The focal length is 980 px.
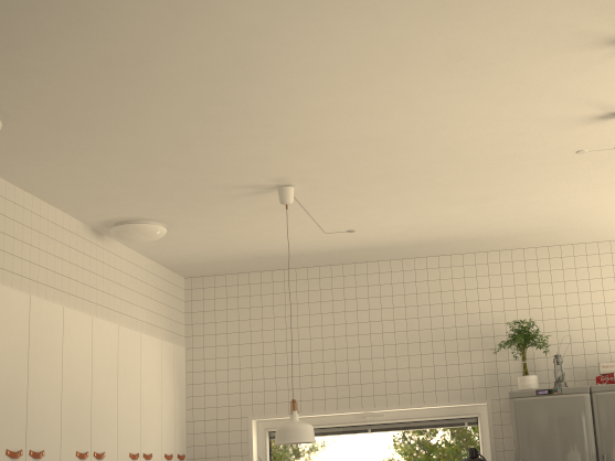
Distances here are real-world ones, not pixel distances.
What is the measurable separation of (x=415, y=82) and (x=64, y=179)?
2.16 meters

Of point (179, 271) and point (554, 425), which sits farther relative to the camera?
point (179, 271)

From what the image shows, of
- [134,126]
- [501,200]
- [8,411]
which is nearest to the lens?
[134,126]

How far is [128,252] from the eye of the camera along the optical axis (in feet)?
23.0

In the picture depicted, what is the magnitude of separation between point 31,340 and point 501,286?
363 centimetres

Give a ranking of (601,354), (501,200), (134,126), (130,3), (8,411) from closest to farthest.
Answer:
(130,3) → (134,126) → (8,411) → (501,200) → (601,354)

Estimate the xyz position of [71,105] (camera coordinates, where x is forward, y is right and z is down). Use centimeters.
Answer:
(440, -102, -55)

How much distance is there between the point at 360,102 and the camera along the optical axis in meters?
4.45

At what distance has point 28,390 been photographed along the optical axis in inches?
213

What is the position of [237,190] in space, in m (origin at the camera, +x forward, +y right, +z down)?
(5.74, -0.40, -0.23)

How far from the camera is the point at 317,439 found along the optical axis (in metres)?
7.75

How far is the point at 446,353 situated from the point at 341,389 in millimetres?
864

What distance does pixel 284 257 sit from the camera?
24.7 ft

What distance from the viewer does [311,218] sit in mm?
6437

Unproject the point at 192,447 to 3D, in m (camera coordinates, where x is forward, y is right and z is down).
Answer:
(7.77, -0.89, 1.69)

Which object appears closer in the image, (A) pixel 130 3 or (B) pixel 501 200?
(A) pixel 130 3

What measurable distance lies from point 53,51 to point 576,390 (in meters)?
4.46

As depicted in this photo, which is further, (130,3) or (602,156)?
(602,156)

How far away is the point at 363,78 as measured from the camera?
4189mm

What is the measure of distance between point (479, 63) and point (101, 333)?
339cm

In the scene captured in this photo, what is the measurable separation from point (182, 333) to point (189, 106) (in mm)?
3795

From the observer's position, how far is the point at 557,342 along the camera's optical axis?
7346 mm

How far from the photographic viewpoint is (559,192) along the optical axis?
19.8 feet
